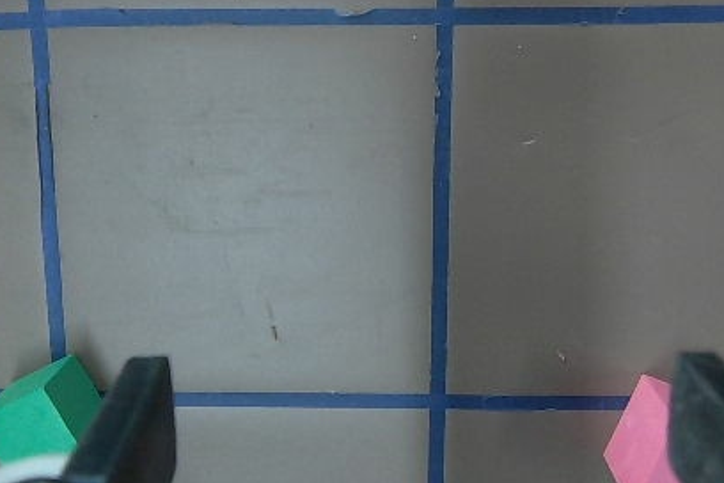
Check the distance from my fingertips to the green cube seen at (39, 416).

0.388 metres

